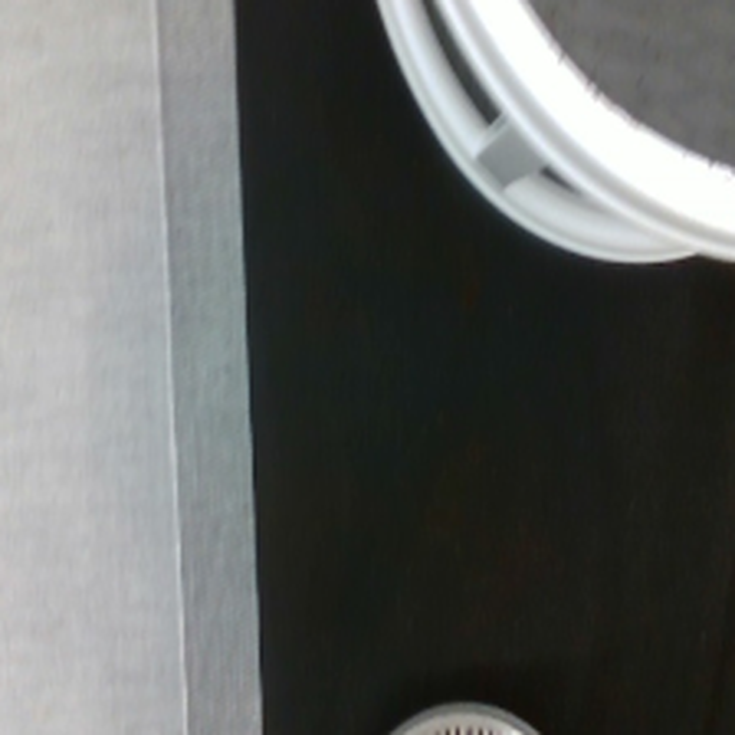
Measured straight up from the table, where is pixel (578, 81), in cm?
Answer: 17.6 cm
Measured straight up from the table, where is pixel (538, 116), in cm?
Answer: 17.4 cm
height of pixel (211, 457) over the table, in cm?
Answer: 0.0 cm
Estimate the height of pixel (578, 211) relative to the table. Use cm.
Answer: 1.7 cm
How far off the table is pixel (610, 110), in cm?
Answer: 17.5 cm
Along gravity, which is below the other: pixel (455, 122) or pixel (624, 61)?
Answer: pixel (455, 122)
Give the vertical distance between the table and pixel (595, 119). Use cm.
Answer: 17.8 cm
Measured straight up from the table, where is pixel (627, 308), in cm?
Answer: 0.0 cm
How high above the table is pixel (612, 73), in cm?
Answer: 17.3 cm
